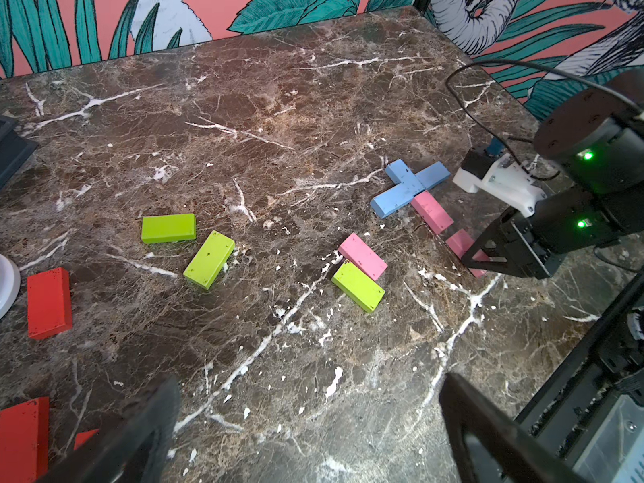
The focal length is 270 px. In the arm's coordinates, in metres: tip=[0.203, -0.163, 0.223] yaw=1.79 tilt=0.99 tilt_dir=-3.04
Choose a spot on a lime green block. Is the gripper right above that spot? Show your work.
Lime green block: pixel (351, 279)
Spot straight below the gripper: (274, 394)
Error right in the image ≈ 0.086 m
Error up in the image ≈ 0.115 m
Image right, in the arm's axes = (cos(yaw), sin(yaw)) = (cos(1.79), sin(1.79)) = (-0.217, 0.976)
Image up, in the arm's axes = (-sin(yaw), cos(yaw)) = (-0.976, -0.217)
Move = error right · image right + error up · image up = 0.086 · (-0.217, 0.976) + 0.115 · (-0.976, -0.217) = (-0.131, 0.059) m
New position = tip + move = (0.203, -0.163) + (-0.131, 0.059) = (0.072, -0.104) m
Distance to move = √((-0.131)² + 0.059²) = 0.144 m
Lined up (within 0.02 m)? 0.144 ≥ 0.02, so no
